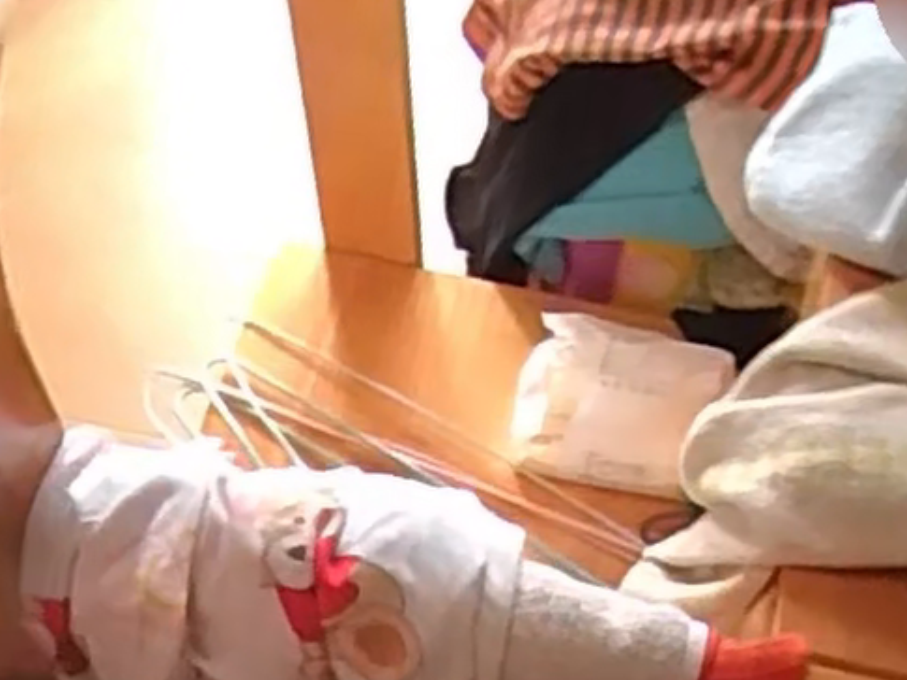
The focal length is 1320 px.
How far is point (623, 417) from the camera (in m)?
0.85
